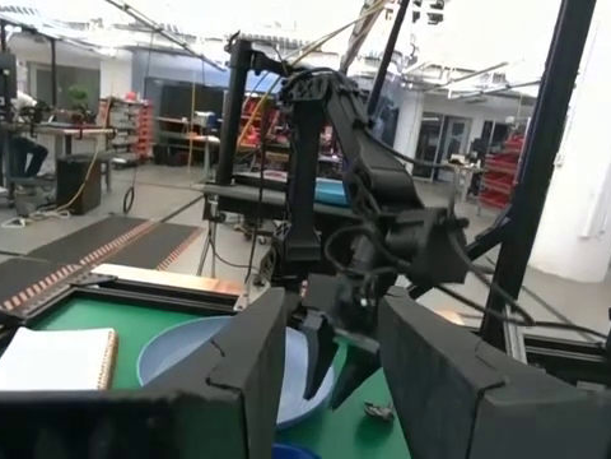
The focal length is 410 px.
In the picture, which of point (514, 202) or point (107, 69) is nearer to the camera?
point (514, 202)

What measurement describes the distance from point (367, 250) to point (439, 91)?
5461 millimetres

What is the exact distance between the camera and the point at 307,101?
0.60 metres

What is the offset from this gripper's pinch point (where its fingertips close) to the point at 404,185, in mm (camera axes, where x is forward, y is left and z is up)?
(357, -103, 69)

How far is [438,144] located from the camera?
5480 mm

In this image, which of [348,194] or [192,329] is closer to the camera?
[348,194]

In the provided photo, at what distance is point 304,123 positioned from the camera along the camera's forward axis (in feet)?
2.05

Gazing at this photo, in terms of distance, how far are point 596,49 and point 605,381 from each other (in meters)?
3.69

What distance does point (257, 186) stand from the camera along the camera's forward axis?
49.89 inches

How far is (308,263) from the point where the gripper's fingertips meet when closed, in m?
0.57

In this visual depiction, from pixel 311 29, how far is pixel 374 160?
16.668ft

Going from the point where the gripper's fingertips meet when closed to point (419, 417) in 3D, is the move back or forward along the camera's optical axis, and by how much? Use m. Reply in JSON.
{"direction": "back", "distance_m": 0.031}

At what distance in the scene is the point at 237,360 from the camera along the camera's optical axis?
0.07 metres

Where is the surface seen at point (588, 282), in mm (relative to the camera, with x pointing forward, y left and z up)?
(3794, -2587, -484)

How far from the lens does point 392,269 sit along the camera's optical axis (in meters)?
0.42

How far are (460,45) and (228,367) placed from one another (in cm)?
572.4

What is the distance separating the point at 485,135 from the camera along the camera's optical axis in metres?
5.42

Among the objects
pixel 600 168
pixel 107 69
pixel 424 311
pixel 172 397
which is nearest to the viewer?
pixel 172 397

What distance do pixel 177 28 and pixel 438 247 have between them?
223.03 inches

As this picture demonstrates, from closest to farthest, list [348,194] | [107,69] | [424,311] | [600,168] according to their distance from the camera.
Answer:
[424,311], [348,194], [600,168], [107,69]

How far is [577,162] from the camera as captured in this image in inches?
142.34

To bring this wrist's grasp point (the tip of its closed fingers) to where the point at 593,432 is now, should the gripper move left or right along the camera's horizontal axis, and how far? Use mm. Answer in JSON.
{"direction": "right", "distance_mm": 20}

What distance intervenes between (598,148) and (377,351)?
3.98 metres

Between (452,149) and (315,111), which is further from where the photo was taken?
(452,149)

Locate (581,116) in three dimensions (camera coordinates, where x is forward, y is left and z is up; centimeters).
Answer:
(355.3, -235.0, 96.2)

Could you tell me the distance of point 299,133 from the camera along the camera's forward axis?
2.066 feet

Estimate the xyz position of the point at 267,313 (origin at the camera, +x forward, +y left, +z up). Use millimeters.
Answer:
(87, 8, -18)
